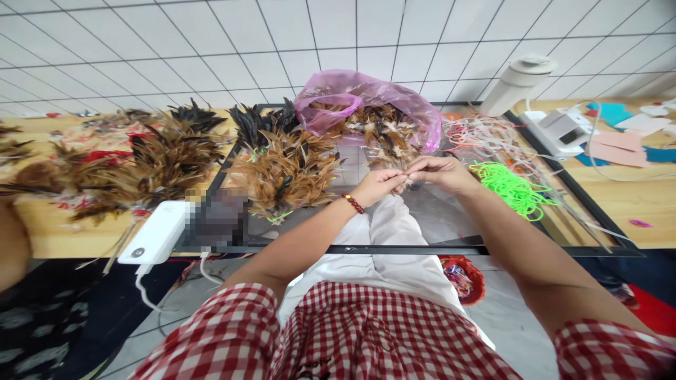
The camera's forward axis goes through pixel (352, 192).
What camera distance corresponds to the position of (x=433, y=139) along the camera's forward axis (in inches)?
16.00

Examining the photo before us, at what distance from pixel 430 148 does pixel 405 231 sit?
300 mm

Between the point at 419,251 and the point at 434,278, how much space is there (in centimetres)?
18.1

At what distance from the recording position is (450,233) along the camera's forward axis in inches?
41.58

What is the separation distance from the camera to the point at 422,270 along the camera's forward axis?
1.326 ft

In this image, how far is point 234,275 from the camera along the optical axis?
0.696ft

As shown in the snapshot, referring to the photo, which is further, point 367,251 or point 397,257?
point 397,257

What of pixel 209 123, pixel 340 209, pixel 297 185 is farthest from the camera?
pixel 209 123

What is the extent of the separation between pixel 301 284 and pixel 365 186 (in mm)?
368

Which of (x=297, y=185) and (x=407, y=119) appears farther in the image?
(x=407, y=119)

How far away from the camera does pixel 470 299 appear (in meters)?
0.720

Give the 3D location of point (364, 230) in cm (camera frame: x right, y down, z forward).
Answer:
(4.0, 16.7, 54.7)

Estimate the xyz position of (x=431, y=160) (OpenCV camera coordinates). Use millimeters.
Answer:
(130, -67, 273)

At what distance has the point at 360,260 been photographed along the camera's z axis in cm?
46.5

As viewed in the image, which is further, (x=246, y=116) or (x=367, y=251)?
(x=246, y=116)

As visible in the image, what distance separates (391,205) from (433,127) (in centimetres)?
32.0

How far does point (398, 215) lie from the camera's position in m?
0.507

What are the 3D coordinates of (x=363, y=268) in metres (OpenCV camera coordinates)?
(0.030, 0.271, 0.443)

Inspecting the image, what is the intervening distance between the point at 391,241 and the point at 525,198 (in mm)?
321

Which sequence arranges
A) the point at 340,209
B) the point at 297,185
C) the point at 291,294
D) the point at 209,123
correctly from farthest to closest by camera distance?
the point at 209,123 → the point at 291,294 → the point at 297,185 → the point at 340,209

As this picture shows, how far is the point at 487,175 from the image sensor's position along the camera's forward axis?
361mm

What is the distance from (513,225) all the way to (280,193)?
380 mm

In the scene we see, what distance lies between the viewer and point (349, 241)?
0.501 m
